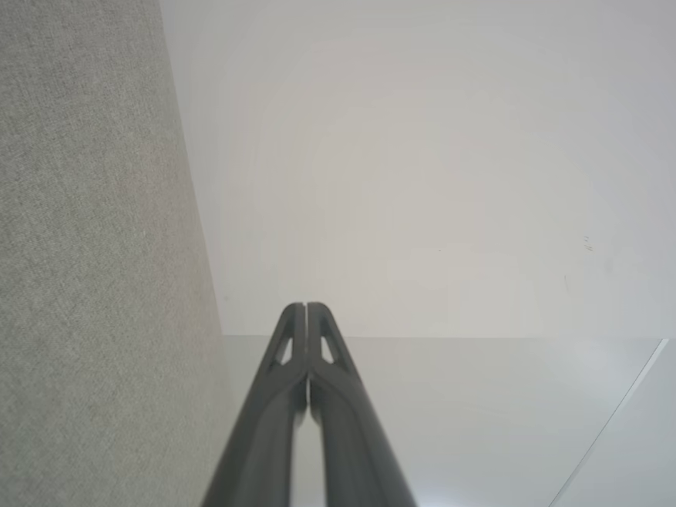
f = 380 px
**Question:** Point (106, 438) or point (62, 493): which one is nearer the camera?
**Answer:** Point (62, 493).

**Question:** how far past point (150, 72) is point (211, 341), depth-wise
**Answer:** 16.5 cm.

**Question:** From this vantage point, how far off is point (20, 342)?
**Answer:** 15.2 cm.

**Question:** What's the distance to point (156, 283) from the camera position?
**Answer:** 28.4 cm.

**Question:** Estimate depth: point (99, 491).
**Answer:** 21.3 cm.

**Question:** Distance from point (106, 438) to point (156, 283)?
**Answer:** 11.2 cm.

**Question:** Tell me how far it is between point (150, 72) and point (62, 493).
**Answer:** 28.5 cm.

